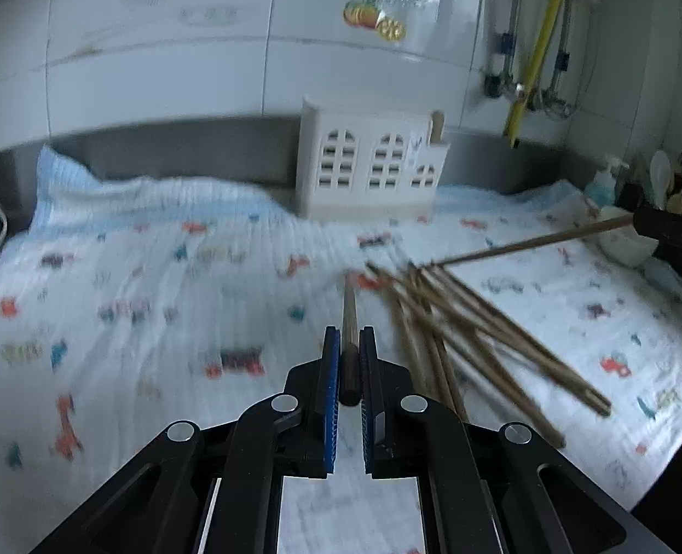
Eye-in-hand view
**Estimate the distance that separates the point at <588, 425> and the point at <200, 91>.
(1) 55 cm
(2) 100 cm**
1

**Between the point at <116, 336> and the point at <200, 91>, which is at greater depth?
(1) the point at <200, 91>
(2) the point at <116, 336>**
1

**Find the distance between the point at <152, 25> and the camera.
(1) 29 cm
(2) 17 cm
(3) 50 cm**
1

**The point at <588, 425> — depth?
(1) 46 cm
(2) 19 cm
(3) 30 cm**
2

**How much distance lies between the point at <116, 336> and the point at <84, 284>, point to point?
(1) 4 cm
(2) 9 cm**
2

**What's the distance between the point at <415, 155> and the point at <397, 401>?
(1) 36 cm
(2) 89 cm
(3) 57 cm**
1

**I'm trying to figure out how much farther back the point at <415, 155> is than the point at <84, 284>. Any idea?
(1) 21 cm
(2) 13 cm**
2

